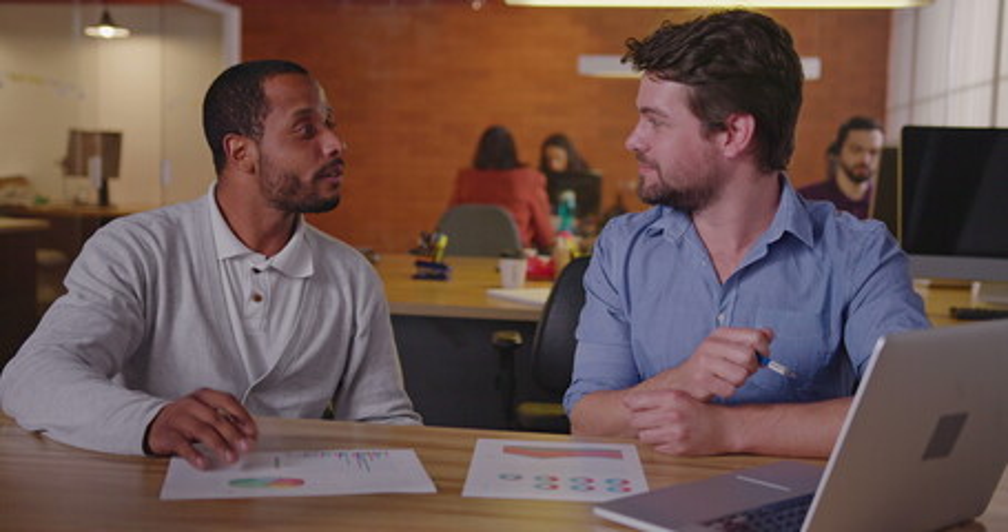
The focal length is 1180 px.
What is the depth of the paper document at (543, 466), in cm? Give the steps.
Edges: (468, 467), (645, 474)
Real size ≈ 22.9 cm
Apparent size = √((645 - 468)² + (474 - 467)²) = 177 px
Depth = focal length · real size / apparent size = 1180 · 22.9 / 177 = 152.7 cm
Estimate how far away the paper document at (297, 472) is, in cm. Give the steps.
Edges: (163, 481), (429, 474)
Real size ≈ 32.9 cm
Apparent size = √((429 - 163)² + (481 - 474)²) = 266 px
Depth = focal length · real size / apparent size = 1180 · 32.9 / 266 = 145.9 cm
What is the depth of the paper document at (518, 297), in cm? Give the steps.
Edges: (487, 294), (549, 294)
Real size ≈ 18.6 cm
Apparent size = 549 - 487 = 62 px
Depth = focal length · real size / apparent size = 1180 · 18.6 / 62 = 354.0 cm
